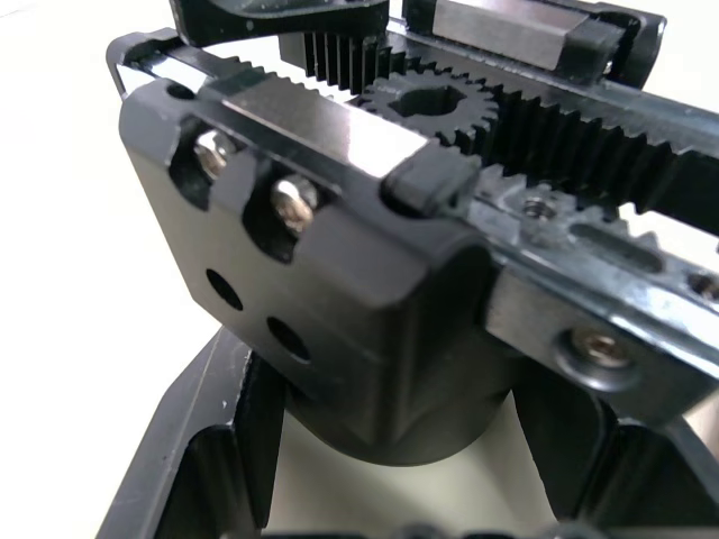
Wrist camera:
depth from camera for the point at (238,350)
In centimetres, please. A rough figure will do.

The camera is 7 centimetres from the point at (238,350).

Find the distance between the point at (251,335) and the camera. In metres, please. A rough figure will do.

Depth: 0.06 metres.

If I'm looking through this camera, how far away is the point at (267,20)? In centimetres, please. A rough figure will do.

Somewhere near 6 centimetres.

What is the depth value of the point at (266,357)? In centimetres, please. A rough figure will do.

The camera is 6 centimetres from the point at (266,357).

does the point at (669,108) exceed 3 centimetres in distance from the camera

yes

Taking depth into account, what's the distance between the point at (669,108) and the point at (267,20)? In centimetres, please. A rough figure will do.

Looks like 6 centimetres.

